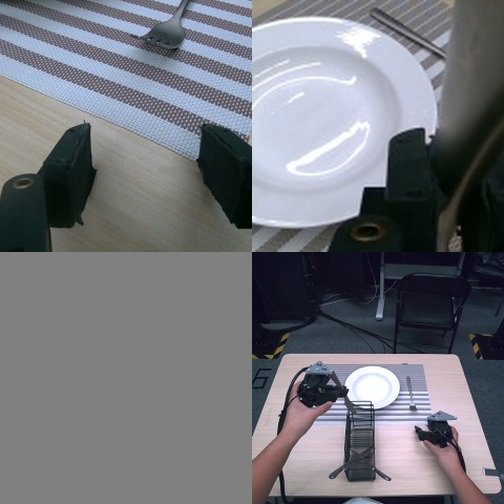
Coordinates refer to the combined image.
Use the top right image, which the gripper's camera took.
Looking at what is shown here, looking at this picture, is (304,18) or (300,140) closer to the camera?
(300,140)

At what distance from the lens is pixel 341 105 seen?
384 mm

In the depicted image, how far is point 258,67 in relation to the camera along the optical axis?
389mm

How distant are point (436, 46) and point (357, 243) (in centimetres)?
39.2

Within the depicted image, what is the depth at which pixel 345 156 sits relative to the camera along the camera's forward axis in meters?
0.35

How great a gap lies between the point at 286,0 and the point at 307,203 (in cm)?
26.3

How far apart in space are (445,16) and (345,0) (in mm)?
112

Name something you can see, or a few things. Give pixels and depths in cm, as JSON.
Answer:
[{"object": "white plate", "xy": [296, 117], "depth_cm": 37.5}]

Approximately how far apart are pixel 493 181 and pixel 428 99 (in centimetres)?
27.7

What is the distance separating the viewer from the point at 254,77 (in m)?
0.39

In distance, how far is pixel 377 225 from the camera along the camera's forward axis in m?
0.07

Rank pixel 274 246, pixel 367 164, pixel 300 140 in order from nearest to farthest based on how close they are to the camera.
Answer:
1. pixel 274 246
2. pixel 367 164
3. pixel 300 140

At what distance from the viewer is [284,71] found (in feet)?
1.30

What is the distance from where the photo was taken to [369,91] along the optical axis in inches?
15.28

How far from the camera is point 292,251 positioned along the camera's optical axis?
0.31 meters

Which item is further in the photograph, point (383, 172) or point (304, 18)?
point (304, 18)

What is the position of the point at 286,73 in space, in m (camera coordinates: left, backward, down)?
(0.082, -0.398, -0.047)

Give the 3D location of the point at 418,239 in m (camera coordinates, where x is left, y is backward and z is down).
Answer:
(-0.008, -0.078, 0.021)
